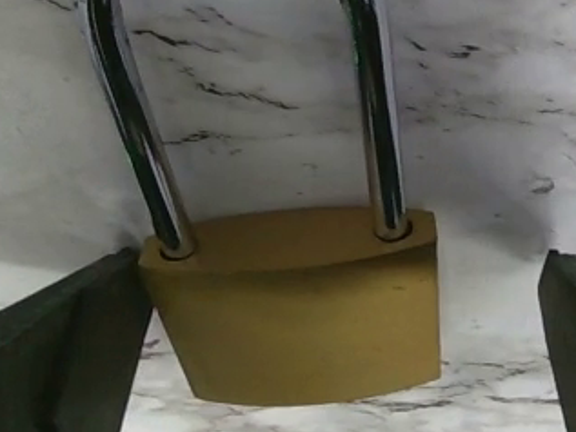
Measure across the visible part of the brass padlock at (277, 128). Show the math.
Real size ~ 4.7 cm
Opposite edges: (132, 165), (393, 100)
Size in the image = sqrt((393 - 132)**2 + (165 - 100)**2) = 269 px
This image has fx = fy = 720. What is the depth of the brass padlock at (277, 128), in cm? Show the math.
Depth = focal length * real size / size in the image = 720 * 4.7 / 269 = 12.6 cm
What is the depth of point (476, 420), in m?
0.201
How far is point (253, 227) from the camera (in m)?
0.140
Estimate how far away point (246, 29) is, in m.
0.116
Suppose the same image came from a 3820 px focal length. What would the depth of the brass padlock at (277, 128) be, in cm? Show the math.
Depth = focal length * real size / size in the image = 3820 * 4.7 / 269 = 66.7 cm
